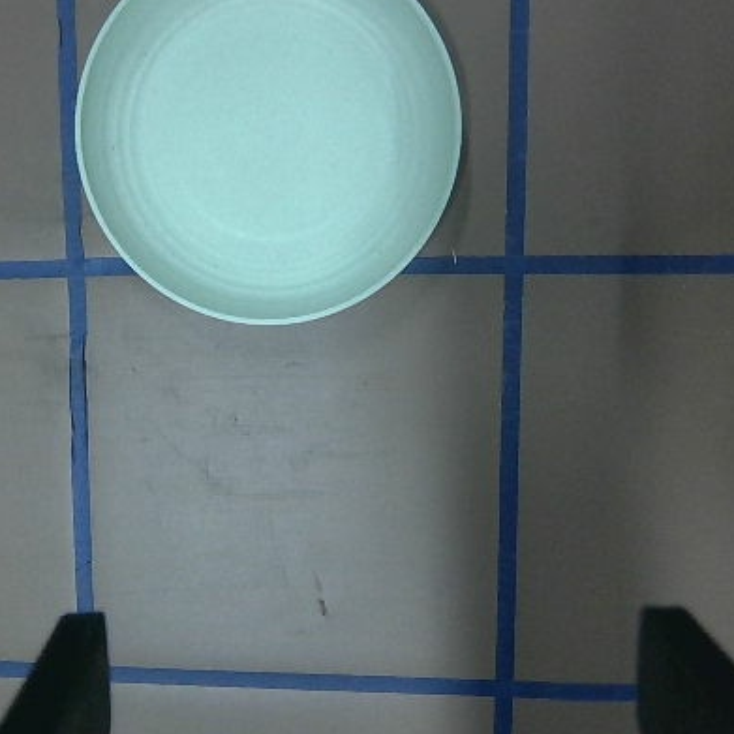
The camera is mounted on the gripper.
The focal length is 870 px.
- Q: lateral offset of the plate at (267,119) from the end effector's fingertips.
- Left by 0.030 m
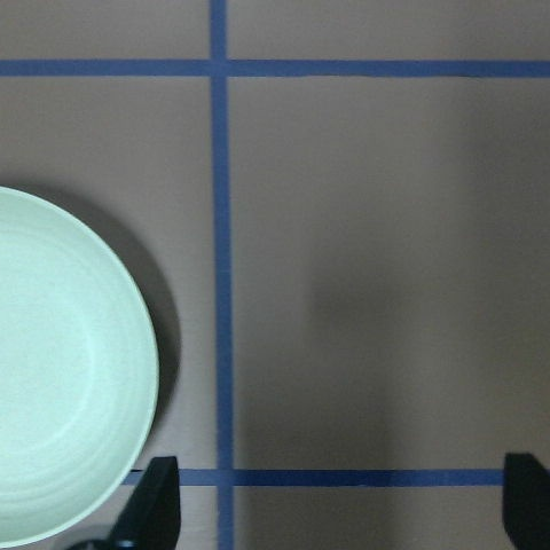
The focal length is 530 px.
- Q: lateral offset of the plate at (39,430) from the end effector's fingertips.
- Left by 0.164 m
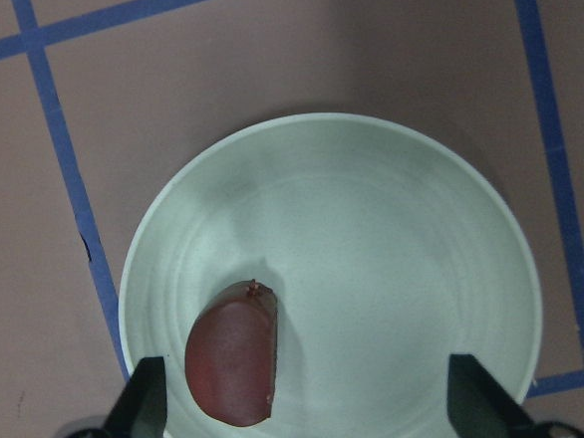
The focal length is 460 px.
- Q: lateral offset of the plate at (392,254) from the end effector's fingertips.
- Right by 0.051 m
